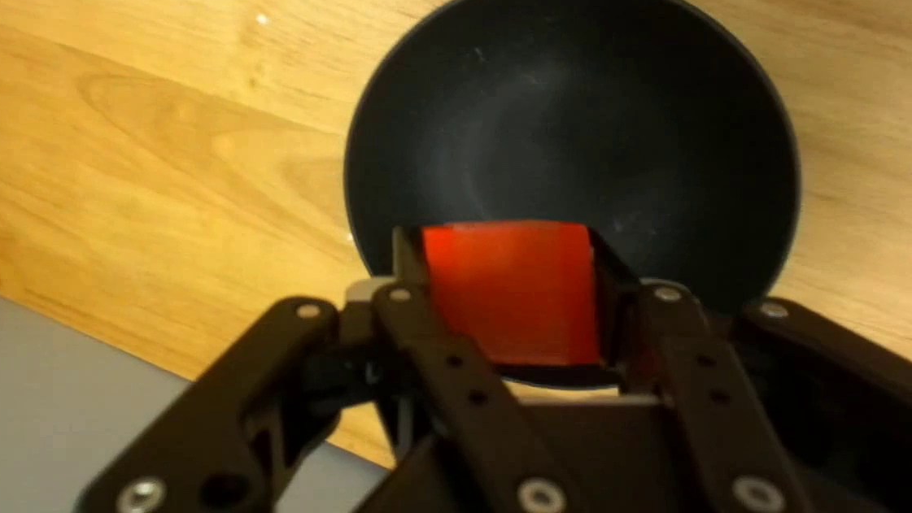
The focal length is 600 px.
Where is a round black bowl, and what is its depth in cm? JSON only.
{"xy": [570, 103], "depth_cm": 27.4}
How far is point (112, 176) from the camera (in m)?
0.395
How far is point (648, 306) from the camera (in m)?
0.122
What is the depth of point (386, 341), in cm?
11.2
